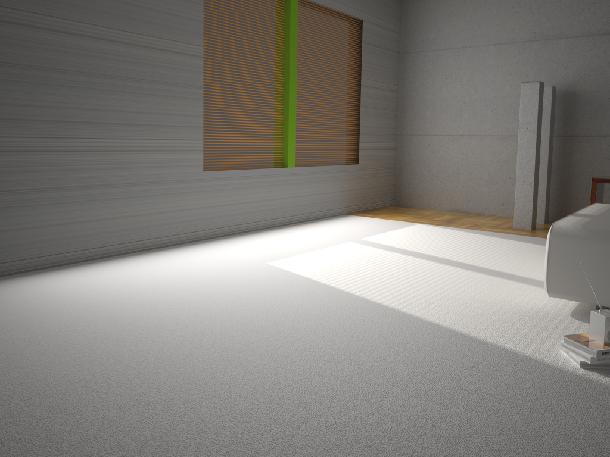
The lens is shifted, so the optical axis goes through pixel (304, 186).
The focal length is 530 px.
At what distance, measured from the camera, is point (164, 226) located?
470 centimetres

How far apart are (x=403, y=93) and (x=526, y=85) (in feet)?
7.37

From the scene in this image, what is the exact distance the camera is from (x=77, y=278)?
364 cm

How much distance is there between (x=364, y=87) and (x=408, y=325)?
4.87m

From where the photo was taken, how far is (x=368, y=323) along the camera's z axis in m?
2.84

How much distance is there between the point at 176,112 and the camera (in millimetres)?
4715

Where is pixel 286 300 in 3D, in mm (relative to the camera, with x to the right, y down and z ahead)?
(-115, 697, 3222)

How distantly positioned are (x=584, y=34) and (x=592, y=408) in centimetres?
570

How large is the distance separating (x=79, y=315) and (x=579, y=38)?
6343 millimetres

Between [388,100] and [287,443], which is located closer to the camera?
[287,443]

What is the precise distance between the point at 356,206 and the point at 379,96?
1638mm

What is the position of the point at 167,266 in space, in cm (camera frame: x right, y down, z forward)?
(-105, 61, 402)

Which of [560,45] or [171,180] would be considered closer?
[171,180]

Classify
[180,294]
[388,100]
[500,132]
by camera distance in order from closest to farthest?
[180,294]
[500,132]
[388,100]

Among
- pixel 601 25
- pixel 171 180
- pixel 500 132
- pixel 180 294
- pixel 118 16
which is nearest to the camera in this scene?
pixel 180 294

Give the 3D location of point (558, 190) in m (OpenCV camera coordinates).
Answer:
(3.22, 0.05, 6.70)

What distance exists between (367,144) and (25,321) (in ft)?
17.5

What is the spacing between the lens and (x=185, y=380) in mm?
2127

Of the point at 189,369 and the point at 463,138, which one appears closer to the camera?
the point at 189,369

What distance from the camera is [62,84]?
3.87 m

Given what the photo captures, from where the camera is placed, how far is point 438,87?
7.59 m

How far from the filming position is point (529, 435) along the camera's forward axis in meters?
1.77

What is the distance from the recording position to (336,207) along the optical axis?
6853 millimetres
